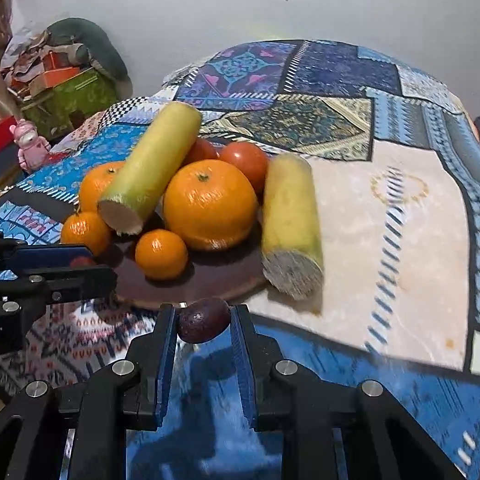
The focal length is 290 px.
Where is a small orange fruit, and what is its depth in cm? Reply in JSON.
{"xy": [161, 254], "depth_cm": 17.9}
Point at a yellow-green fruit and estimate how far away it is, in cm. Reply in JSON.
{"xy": [130, 198], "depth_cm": 17.8}
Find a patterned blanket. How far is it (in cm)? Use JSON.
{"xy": [442, 300], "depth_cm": 13.1}
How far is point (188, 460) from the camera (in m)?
0.115
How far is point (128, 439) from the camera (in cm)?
12.5
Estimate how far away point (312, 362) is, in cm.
14.1
